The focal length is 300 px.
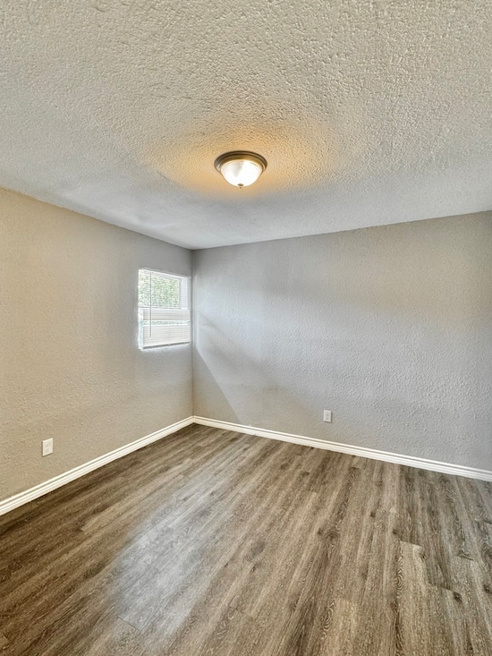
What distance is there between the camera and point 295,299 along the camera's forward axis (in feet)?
11.4

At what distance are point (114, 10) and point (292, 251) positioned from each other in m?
2.75

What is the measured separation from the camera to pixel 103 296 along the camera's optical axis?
2.94 m

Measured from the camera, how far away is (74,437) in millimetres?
2711

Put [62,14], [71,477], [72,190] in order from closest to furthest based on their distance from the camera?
[62,14]
[72,190]
[71,477]

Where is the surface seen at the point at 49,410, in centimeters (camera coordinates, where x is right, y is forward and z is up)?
(-163, 252, -68)

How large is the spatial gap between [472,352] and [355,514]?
1.75 m

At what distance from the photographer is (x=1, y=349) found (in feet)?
7.25

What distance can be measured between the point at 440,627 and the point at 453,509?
1.09 m

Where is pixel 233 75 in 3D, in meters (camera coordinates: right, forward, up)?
(-0.05, 1.14, 0.99)

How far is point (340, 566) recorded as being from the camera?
1.76 meters

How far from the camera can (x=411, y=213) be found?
8.84 ft

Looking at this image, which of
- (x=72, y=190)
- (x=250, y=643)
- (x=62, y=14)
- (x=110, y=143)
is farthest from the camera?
(x=72, y=190)

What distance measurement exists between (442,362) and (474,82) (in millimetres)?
2300

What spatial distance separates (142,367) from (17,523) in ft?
5.28

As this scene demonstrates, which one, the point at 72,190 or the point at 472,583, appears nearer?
the point at 472,583

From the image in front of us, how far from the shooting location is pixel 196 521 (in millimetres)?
2132

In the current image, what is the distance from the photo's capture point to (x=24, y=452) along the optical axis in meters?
2.36

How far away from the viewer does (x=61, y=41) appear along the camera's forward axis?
3.28 ft

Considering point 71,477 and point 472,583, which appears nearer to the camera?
point 472,583

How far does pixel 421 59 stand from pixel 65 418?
323 centimetres

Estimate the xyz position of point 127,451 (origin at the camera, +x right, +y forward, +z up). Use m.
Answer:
(-1.24, 3.18, -1.28)

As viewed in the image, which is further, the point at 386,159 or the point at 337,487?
the point at 337,487
